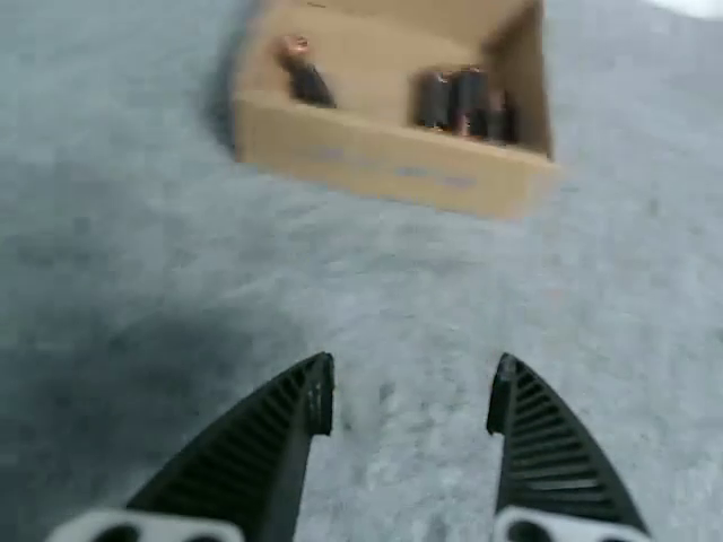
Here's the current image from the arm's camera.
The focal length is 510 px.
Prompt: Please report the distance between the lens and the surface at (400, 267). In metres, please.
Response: 0.247 m

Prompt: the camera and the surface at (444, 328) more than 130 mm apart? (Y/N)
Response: Y

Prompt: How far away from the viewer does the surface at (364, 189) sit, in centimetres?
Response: 26.6 cm

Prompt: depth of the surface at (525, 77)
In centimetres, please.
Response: 29.7 cm

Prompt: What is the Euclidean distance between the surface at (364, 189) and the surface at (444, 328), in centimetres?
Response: 8.4 cm

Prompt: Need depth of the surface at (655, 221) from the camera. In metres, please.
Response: 0.289 m

